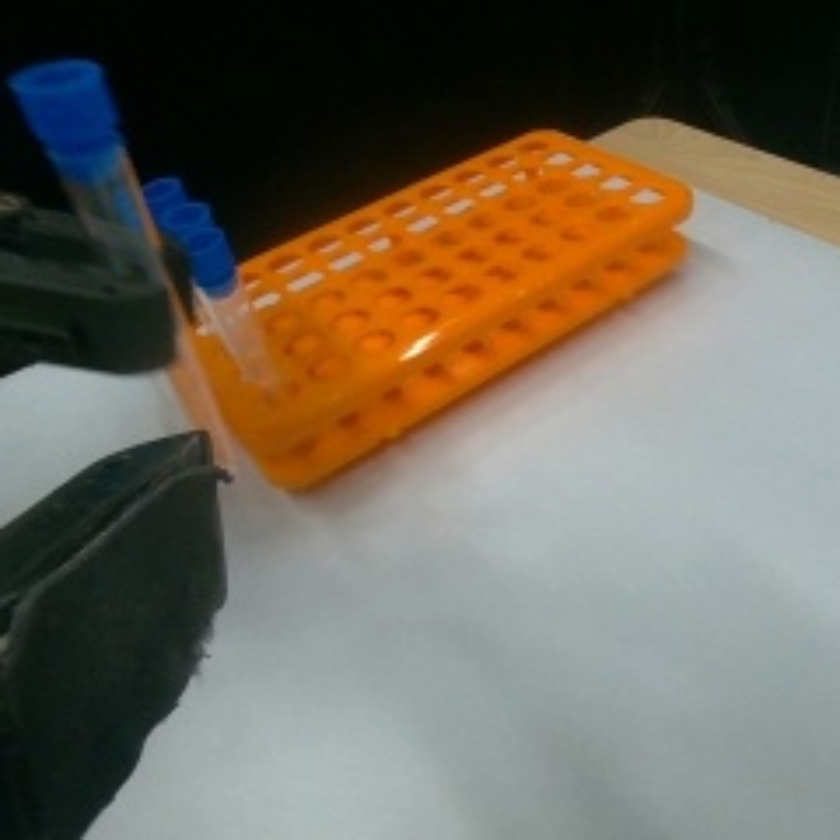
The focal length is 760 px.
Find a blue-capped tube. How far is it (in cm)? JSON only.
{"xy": [222, 295], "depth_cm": 25.6}
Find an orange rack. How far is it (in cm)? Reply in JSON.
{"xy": [414, 295], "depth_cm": 33.7}
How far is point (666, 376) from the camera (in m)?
0.348
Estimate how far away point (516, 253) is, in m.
0.349
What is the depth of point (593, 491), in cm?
30.4
